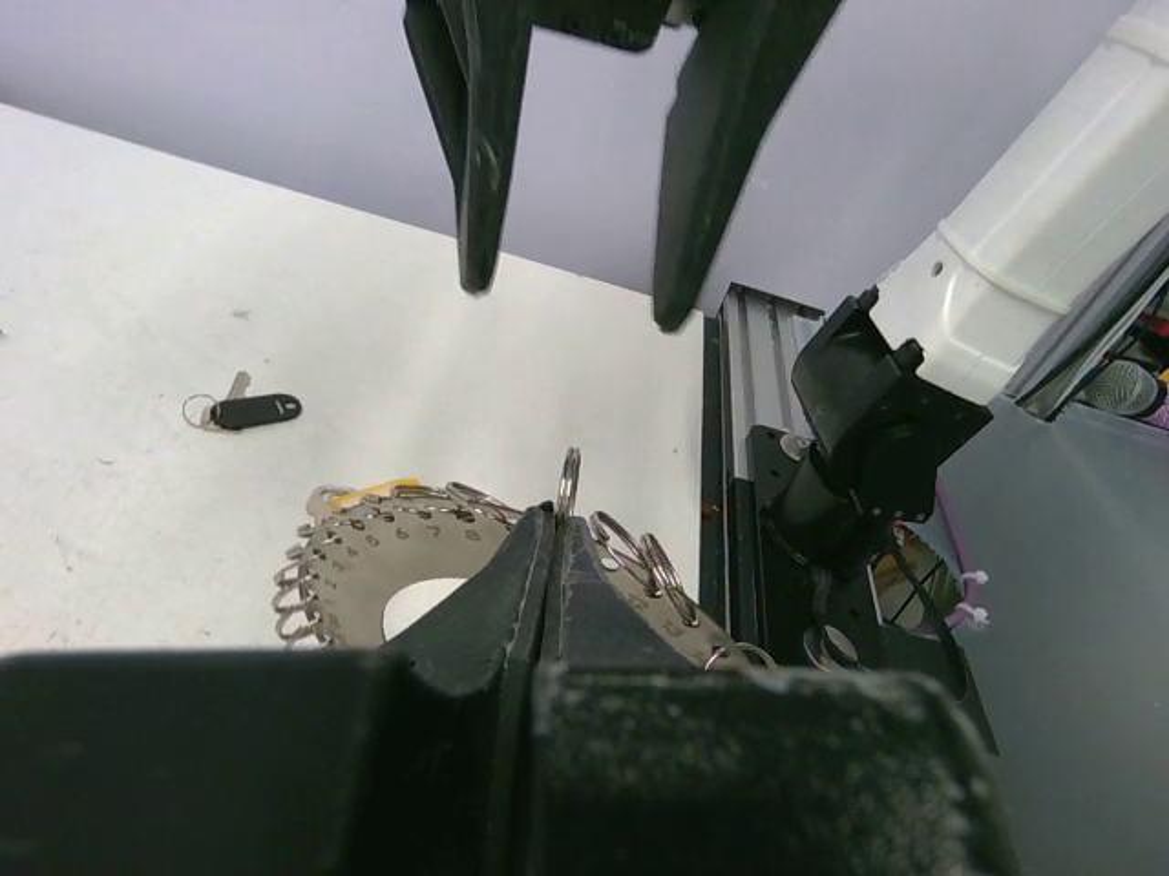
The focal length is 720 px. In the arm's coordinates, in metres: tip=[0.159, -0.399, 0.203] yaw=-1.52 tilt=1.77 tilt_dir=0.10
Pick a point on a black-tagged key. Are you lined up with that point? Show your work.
Black-tagged key: at (249, 411)
Where the gripper would land if lowered vertically: (445, 871)
Offset right in the image ≈ -0.147 m
Offset up in the image ≈ 0.216 m
Image right, in the arm's axes = (cos(yaw), sin(yaw)) = (cos(-1.52), sin(-1.52)) = (0.051, -0.999)
Image up, in the arm's axes = (-sin(yaw), cos(yaw)) = (0.999, 0.051)
Move = offset right × image right + offset up × image up = -0.147 × (0.051, -0.999) + 0.216 × (0.999, 0.051) = (0.208, 0.158) m
Target = tip + move = (0.159, -0.399) + (0.208, 0.158) = (0.367, -0.241) m
Distance to move = √(0.208² + 0.158²) = 0.261 m
Lined up (within 0.02 m)? 0.261 ≥ 0.02, so no
